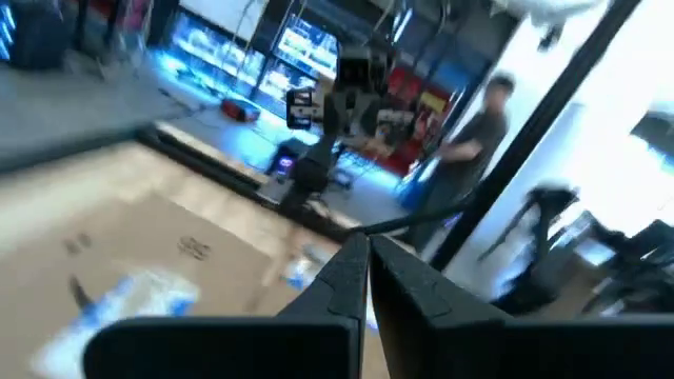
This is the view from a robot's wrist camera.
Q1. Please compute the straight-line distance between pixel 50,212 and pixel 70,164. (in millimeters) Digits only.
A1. 143

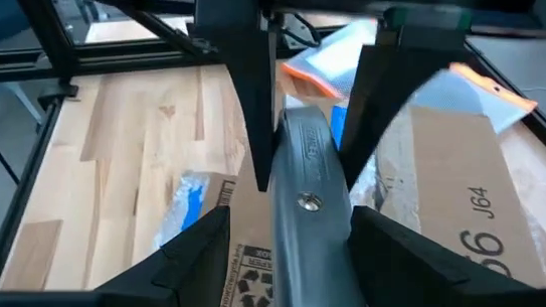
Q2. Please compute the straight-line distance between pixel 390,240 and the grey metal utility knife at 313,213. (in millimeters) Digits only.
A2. 37

